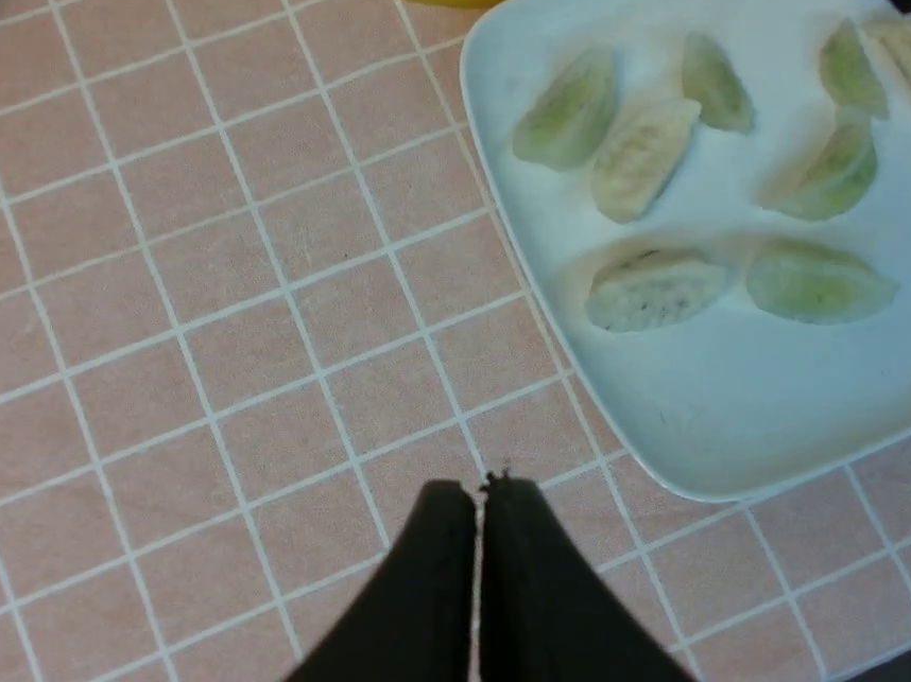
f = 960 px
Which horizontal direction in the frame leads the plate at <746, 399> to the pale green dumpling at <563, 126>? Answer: Left
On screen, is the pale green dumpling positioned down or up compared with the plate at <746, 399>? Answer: Up
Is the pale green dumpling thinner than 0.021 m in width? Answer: No
